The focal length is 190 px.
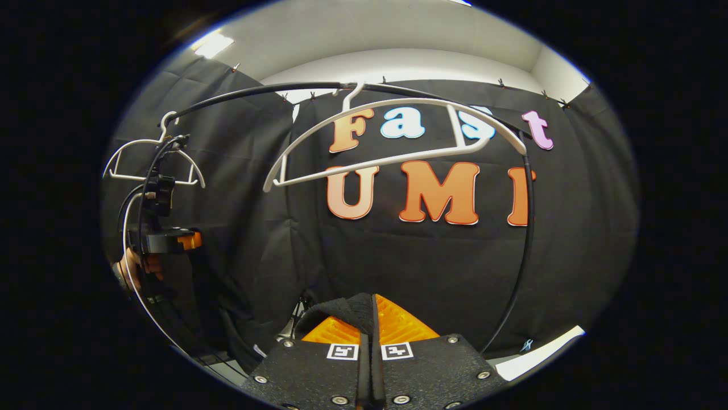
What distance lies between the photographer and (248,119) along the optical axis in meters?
0.803

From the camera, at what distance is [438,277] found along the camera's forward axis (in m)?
0.768

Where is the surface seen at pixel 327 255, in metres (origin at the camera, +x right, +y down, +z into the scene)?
(-0.225, 0.309, 1.032)

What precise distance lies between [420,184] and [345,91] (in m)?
0.904

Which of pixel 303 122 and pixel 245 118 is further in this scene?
pixel 303 122

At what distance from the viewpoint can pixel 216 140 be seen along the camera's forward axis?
643 millimetres

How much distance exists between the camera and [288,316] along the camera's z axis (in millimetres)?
931

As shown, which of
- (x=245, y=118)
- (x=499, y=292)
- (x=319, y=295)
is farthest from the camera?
(x=319, y=295)

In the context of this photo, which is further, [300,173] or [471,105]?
[300,173]

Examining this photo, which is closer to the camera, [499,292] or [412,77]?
[499,292]

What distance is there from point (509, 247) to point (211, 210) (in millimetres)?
1445

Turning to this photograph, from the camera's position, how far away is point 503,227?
671mm

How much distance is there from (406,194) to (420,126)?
433mm

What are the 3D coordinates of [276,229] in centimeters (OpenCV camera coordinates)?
(-53.9, 13.7, 101.2)

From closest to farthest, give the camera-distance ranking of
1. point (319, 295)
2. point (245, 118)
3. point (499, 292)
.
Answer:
point (499, 292)
point (245, 118)
point (319, 295)

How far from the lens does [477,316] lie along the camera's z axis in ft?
2.159

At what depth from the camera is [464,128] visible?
75.7 cm

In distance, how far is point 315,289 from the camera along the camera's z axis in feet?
3.436

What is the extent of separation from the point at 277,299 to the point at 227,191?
30.33 inches

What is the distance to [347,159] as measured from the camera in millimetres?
1022

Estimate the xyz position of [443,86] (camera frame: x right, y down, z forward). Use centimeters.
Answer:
(46.9, -83.8, 78.5)

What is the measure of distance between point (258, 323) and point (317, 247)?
0.711 metres

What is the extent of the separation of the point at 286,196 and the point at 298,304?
2.745 feet
